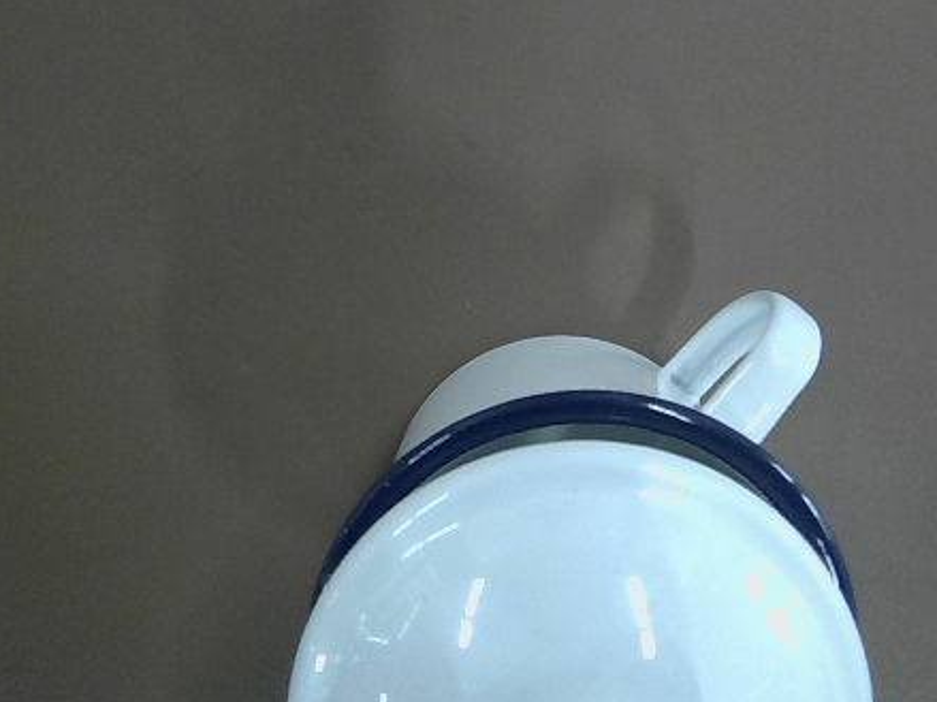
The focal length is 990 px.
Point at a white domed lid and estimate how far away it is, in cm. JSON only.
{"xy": [573, 607], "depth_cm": 15.9}
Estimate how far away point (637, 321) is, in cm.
28.7
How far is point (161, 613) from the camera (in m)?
0.29
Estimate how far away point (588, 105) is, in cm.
27.9
